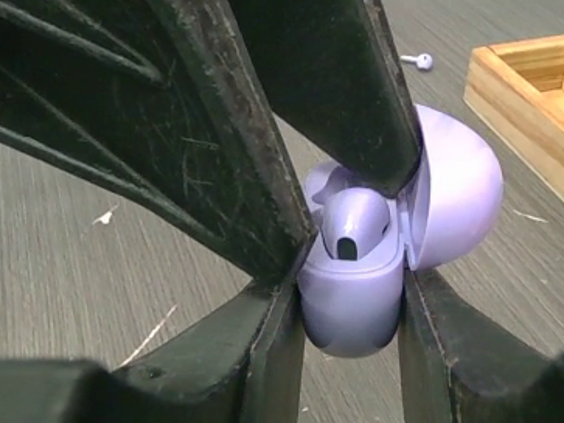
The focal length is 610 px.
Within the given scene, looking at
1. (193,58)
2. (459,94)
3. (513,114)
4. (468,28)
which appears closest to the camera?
(193,58)

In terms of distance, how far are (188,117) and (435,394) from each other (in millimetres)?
54

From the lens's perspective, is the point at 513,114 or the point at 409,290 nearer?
the point at 409,290

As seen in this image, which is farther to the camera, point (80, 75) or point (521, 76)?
point (521, 76)

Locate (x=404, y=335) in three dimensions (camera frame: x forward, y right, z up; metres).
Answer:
(0.114, 0.023, -0.023)

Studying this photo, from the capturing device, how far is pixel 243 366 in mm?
79

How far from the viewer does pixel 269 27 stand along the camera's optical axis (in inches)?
5.04

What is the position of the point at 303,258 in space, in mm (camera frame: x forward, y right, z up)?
(110, 4, -8)

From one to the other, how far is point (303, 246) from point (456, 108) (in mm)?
451

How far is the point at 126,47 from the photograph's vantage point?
0.097m

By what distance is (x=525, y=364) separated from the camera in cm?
7.4

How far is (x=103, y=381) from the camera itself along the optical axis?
0.042 m

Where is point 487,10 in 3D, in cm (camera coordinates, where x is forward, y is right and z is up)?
(67.7, 23.8, 23.4)

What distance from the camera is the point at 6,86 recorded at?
0.116 m

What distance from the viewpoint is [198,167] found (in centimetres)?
10.0

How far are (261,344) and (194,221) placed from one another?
0.090ft

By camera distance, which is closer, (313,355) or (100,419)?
(100,419)

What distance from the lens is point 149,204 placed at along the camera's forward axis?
0.109 m

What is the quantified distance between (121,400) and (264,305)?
6.3cm

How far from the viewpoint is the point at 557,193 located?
1.401 feet

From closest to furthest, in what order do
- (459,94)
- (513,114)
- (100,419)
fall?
(100,419)
(513,114)
(459,94)

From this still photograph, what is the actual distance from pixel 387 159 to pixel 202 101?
4.5 cm

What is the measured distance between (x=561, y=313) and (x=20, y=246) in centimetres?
33.7
